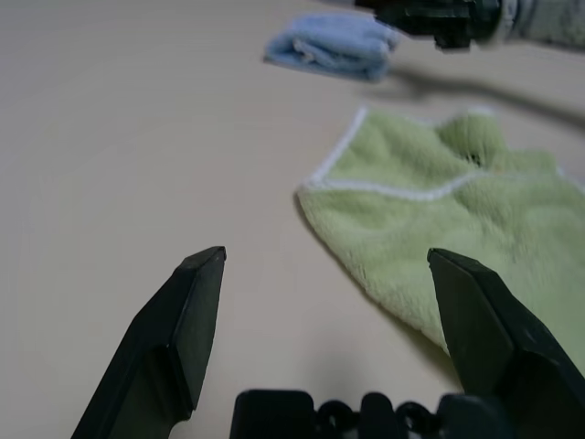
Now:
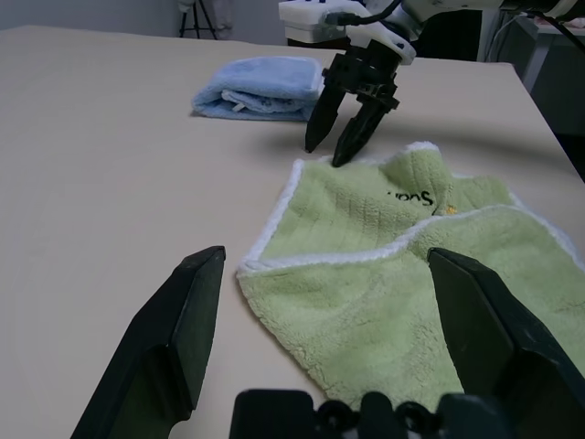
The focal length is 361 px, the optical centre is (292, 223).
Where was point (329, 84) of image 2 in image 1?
moved
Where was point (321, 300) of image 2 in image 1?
[369, 221]
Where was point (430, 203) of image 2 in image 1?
[480, 161]
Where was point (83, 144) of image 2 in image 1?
[167, 73]
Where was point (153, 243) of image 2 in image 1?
[226, 159]
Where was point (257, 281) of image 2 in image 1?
[317, 197]
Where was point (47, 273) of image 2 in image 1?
[139, 167]
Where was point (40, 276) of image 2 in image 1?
[134, 169]
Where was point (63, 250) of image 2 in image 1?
[152, 153]
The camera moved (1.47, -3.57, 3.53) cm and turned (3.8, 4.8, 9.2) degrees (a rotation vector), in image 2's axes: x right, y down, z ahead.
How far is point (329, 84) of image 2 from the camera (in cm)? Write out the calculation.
Match in image 1: it moved, so can't triangulate
Depth by eye ≈ 32.7 cm
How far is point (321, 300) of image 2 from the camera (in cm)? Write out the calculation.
Match in image 1: (369, 221)
Lens distortion: small
Without the rotation = (369, 221) rotated by (-3.8, -4.8, -9.2) degrees = (339, 235)
Parallax in y = 235 - 300 = -65 px
Pixels from centre = 235 - 223 = 12 px
Depth = (focal length * move down - pixels from centre * move ahead) / parallax = (361 * (-3.57) - 12 * 3.53) / (-65) = (-1288.77 - 42.36) / (-65) = -1331.13 / (-65) = 20.5 cm
